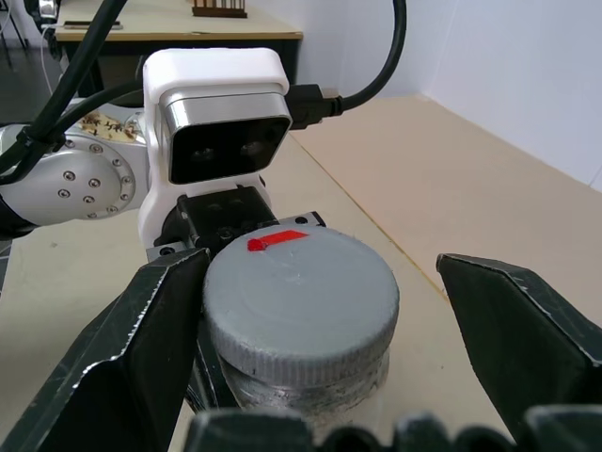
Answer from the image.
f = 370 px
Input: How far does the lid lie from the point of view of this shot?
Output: 84mm
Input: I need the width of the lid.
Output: 44mm
